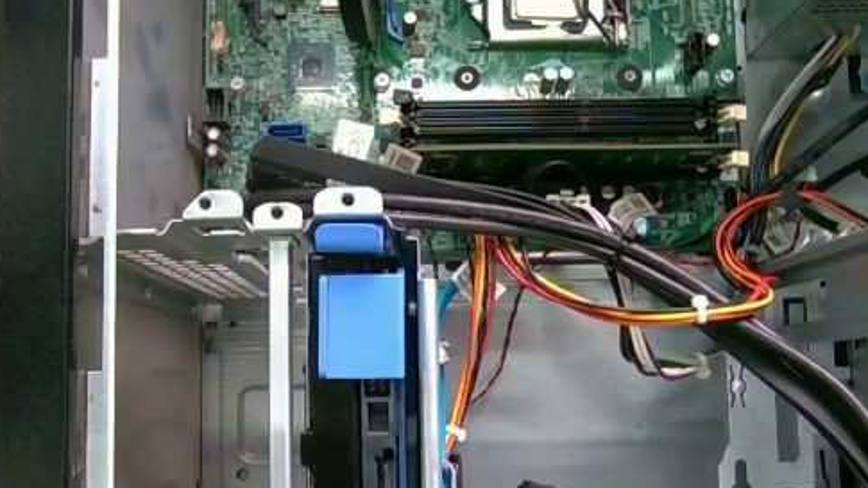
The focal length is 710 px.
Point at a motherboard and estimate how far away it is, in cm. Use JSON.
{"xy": [543, 50], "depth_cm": 32.5}
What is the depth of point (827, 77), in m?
0.307
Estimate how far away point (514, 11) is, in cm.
32.0
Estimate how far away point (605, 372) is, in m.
0.333
